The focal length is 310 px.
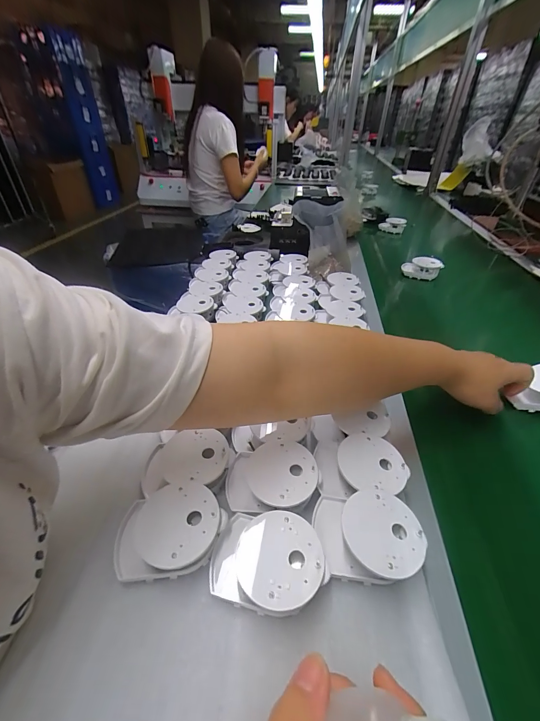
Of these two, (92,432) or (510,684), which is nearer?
(92,432)

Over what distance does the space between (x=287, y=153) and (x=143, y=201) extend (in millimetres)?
1018

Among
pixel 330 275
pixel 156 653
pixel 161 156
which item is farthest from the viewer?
pixel 161 156

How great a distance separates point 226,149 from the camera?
54.78 inches

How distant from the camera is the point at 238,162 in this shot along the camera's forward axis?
1454mm

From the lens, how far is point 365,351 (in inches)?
10.77

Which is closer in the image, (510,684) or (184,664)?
(184,664)

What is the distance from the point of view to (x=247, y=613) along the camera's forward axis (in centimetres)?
22.3

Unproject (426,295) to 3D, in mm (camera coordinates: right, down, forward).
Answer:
(649, -267, 1266)

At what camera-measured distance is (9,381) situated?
152mm

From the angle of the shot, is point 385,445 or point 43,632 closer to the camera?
point 43,632

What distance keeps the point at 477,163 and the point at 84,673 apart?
198.5 cm

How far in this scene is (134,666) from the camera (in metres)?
0.199

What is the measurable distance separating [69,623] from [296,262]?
66.7 centimetres

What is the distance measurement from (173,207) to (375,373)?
2.114 m

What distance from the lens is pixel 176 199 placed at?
194.7 cm

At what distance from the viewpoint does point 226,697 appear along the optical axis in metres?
0.189

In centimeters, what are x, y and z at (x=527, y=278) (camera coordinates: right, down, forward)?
(87.9, -27.9, 104.3)

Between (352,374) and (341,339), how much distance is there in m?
0.032

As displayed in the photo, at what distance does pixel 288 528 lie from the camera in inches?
9.44

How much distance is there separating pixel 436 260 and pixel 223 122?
1199 millimetres

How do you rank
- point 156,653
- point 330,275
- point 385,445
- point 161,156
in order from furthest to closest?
1. point 161,156
2. point 330,275
3. point 385,445
4. point 156,653

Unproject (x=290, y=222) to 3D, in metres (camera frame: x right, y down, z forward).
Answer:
(0.052, -0.352, 0.781)
